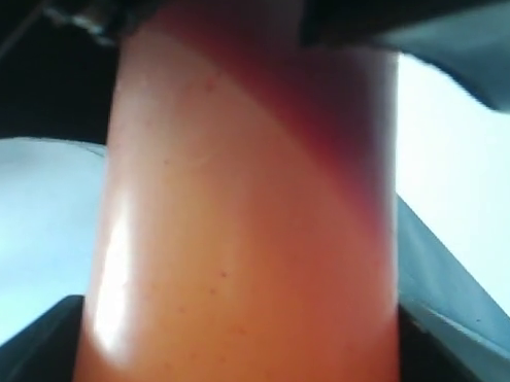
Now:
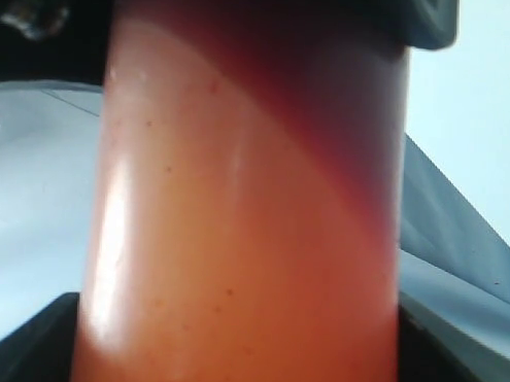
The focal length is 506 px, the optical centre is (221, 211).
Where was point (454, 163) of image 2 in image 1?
[433, 201]
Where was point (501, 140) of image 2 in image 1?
[478, 181]
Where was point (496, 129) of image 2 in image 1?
[473, 170]
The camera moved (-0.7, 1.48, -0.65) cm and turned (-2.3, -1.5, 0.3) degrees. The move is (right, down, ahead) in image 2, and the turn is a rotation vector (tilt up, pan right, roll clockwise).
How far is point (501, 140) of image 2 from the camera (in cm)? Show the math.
Match in image 1: (478, 181)
Lens distortion: small
Corrected for the turn = (478, 181) rotated by (2.3, 1.5, -0.3) degrees = (496, 159)
Shift in y = 159 − 140 = 19 px
Pixels from centre = 159 − 211 = -52 px
Depth = (focal length × move down − pixels from centre × move ahead) / shift = (506 × 1.48 − (-52) × (-0.65)) / 19 = (748.88 − 33.8) / 19 = 715.08 / 19 = 37.6 cm
